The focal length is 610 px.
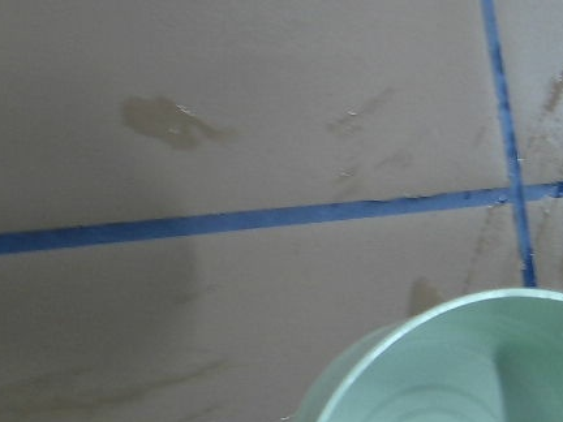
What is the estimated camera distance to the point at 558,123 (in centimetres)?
40.7

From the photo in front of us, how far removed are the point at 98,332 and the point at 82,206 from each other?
6.0 centimetres

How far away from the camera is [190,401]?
295mm

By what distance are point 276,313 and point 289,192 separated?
2.54 inches

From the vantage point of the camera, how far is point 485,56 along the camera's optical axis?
1.277 feet

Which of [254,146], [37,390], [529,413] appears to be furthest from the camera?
[254,146]

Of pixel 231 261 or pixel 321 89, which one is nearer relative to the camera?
pixel 231 261

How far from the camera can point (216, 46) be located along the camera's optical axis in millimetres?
320

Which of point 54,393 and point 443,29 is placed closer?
point 54,393

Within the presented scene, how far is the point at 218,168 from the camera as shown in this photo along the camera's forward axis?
31.3 cm

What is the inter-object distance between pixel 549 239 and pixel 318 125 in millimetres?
170

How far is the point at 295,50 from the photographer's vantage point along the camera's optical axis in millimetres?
338

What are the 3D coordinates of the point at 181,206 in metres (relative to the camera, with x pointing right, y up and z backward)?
(-0.050, 0.002, -0.303)

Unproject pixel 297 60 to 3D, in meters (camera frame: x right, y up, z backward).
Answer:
(0.009, 0.084, -0.338)

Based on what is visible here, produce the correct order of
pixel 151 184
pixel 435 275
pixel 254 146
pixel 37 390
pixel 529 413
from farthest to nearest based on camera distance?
1. pixel 435 275
2. pixel 254 146
3. pixel 151 184
4. pixel 37 390
5. pixel 529 413

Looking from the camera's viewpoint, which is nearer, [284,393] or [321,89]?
[284,393]

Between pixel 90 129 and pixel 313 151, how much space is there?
0.392 ft

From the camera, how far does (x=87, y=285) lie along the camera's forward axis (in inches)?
11.07

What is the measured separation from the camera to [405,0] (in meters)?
0.370

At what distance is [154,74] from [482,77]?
20.7 centimetres

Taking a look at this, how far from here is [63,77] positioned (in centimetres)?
28.6

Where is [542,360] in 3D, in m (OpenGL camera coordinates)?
(0.084, -0.048, -0.202)

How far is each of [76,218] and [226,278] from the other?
0.080 metres
